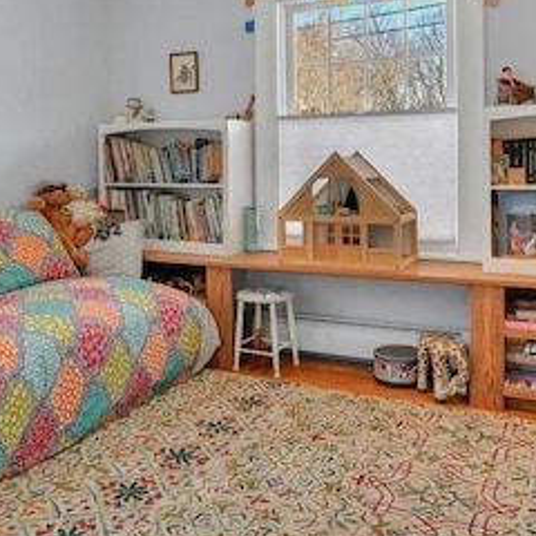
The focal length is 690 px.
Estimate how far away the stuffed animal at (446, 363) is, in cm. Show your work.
Edges: (442, 332), (442, 402)
Actual size ≈ 32.8 cm
Apparent size = 402 - 332 = 70 px
Depth = focal length * actual size / apparent size = 690 * 32.8 / 70 = 323.3 cm
